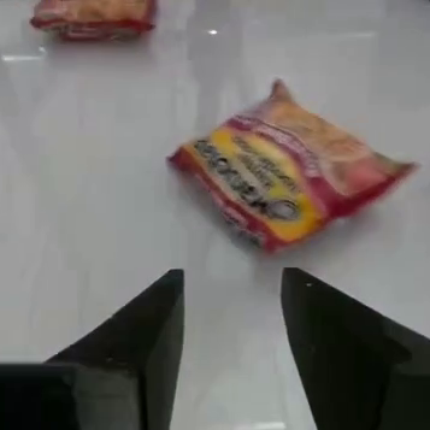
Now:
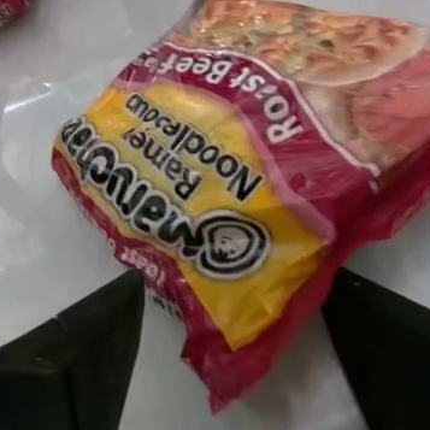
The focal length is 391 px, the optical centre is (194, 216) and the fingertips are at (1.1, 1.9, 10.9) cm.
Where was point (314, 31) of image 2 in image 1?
[327, 134]
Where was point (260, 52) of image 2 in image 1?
[303, 136]
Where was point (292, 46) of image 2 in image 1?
[317, 138]
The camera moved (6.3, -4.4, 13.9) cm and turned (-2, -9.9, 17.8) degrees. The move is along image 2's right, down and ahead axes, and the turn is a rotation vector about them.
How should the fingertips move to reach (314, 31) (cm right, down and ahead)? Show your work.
Match in image 1: (327, 134)
Lens distortion: too large to triangulate
Depth ≈ 12.1 cm
Right of the camera = (x − centre x) × depth / focal length = (314 − 194) × 12.1 / 391 = 3.7 cm
Down from the camera = (y − centre y) × depth / focal length = (31 − 216) × 12.1 / 391 = -5.7 cm
From the fingertips = (right, down, depth) − fingertips = (3.7, -5.7, 12.1) − (1.1, 1.9, 10.9) = (2.6, -7.6, 1.2) cm
Between the fingers? no
